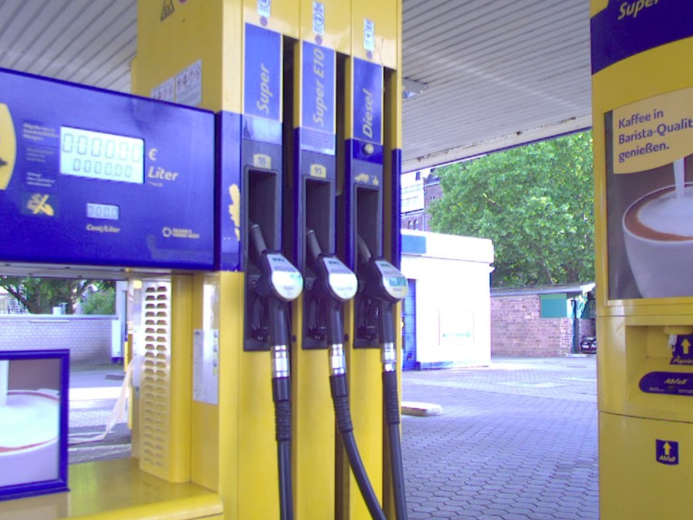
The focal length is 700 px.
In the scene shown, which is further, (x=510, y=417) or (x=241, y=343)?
(x=241, y=343)

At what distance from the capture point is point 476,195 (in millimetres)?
40463

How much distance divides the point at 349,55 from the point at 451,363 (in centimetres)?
2318

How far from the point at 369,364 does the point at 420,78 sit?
360 inches

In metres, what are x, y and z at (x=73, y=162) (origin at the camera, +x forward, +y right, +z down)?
(1.26, -0.48, -0.17)

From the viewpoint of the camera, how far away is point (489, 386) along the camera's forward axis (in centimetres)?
1734

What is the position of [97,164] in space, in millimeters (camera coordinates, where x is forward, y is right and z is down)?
(1540, -540, -197)

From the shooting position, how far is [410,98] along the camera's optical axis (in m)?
1.78

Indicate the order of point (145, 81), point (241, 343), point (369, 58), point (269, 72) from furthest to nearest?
point (241, 343) → point (269, 72) → point (369, 58) → point (145, 81)

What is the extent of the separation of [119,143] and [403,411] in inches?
412

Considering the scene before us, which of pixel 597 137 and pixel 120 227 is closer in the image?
pixel 120 227

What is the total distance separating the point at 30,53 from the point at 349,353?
947 centimetres

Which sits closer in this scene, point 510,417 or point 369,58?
point 369,58

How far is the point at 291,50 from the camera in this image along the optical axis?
1.47 metres

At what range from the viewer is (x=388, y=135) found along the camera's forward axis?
1999mm

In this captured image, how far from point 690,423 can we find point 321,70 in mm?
10778

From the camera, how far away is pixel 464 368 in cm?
2394

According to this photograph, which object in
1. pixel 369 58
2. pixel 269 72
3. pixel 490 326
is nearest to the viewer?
pixel 369 58

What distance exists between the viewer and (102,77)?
51.6 inches

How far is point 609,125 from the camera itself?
12.5 feet

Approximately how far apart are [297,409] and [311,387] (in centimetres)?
122

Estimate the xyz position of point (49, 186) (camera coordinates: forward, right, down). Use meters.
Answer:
(1.44, -0.60, -0.14)

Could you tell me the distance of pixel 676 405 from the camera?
13414 mm
